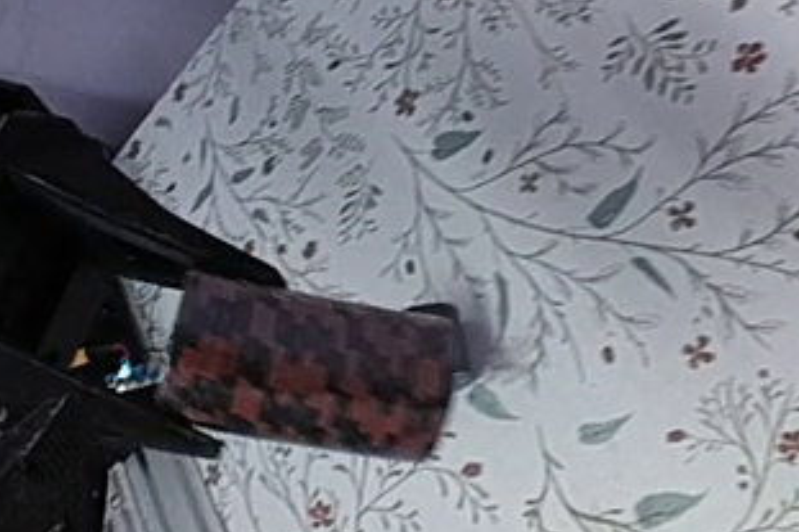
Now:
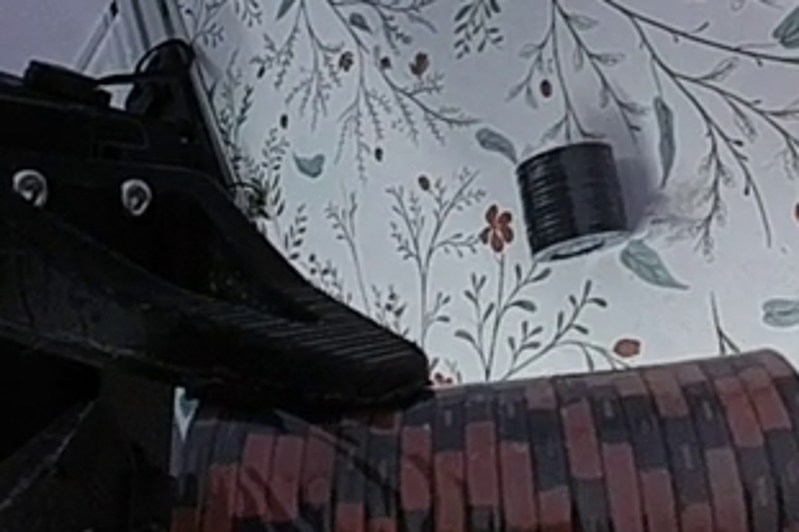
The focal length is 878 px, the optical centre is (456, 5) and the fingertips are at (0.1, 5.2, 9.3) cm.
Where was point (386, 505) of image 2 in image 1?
[257, 390]
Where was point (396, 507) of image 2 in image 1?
[262, 390]
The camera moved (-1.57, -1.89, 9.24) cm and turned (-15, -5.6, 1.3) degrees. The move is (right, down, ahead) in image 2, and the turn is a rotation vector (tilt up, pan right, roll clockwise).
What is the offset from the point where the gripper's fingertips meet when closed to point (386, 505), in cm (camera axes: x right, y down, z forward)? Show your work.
In image 1: (257, 390)
Lens distortion: noticeable, but triangulation still works here
With the camera's turn undone = (257, 390) rotated by (15, 5.6, -1.3) degrees = (363, 138)
Disparity in y = 138 - 505 = -367 px
Pixels from centre = 138 - 5 = 133 px
Depth = (focal length * move down - pixels from centre * move ahead) / disparity = (878 * (-1.89) - 133 * 9.24) / (-367) = (-1659.42 - 1228.92) / (-367) = -2888.34 / (-367) = 7.9 cm
Right of the camera ~ -0.7 cm
Down from the camera ~ 5.0 cm
From the fingertips = (right, down, depth) - fingertips = (-0.7, 5.0, 7.9) - (0.1, 5.2, 9.3) = (-0.8, -0.2, -1.4) cm
Would the fingertips close on that exact spot? yes
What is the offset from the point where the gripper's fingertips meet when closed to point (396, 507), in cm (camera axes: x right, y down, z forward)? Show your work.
In image 1: (262, 390)
Lens distortion: noticeable, but triangulation still works here
With the camera's turn undone = (262, 390) rotated by (15, 5.6, -1.3) degrees = (367, 138)
Disparity in y = 138 - 507 = -369 px
Pixels from centre = 138 - 5 = 133 px
Depth = (focal length * move down - pixels from centre * move ahead) / disparity = (878 * (-1.89) - 133 * 9.24) / (-369) = (-1659.42 - 1228.92) / (-369) = -2888.34 / (-369) = 7.8 cm
Right of the camera ~ -0.6 cm
Down from the camera ~ 5.0 cm
From the fingertips = (right, down, depth) - fingertips = (-0.6, 5.0, 7.8) - (0.1, 5.2, 9.3) = (-0.7, -0.2, -1.5) cm
Would the fingertips close on that exact spot? yes
